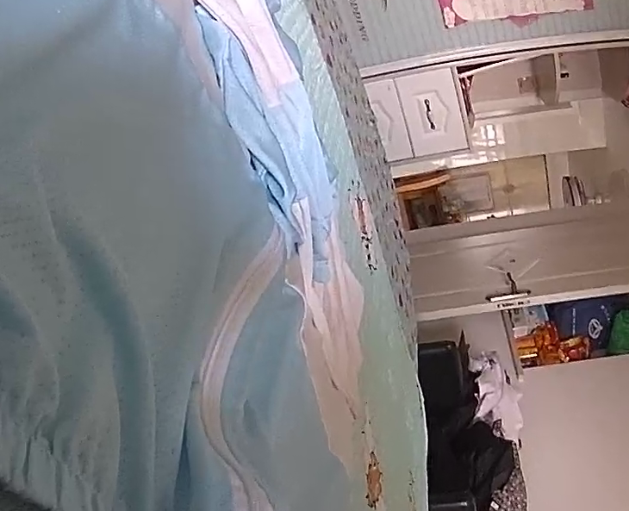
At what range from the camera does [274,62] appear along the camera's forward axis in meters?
0.50

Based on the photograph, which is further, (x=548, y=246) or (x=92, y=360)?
(x=548, y=246)

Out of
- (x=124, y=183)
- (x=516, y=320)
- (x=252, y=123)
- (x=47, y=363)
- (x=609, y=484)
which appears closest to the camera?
(x=47, y=363)

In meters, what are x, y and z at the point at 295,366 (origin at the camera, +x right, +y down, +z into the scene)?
(-0.011, 0.064, 0.373)

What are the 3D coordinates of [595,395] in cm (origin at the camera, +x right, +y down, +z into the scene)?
(123.3, 52.6, 256.7)

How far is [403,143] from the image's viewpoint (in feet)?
8.68

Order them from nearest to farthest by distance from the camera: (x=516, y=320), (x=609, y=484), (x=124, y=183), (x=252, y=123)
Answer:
(x=124, y=183), (x=252, y=123), (x=609, y=484), (x=516, y=320)

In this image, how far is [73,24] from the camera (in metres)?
0.20

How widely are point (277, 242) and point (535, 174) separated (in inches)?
136.90

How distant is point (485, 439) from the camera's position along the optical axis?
2.01 m

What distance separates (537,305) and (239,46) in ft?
9.22

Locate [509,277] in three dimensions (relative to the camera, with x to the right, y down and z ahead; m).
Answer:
(0.941, 0.073, 3.030)

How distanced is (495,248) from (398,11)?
1414 mm

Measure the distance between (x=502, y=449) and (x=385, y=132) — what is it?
131.4 cm

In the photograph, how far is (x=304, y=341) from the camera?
416 mm

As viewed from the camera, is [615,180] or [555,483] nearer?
[555,483]

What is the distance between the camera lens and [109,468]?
0.15 meters

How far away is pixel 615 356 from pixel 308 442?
276.1cm

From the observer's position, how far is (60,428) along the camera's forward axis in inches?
5.49

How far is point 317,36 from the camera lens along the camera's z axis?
99.5cm

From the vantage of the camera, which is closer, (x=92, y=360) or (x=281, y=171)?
(x=92, y=360)

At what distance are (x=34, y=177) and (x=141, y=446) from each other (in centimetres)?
7.9

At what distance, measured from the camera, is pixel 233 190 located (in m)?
0.32
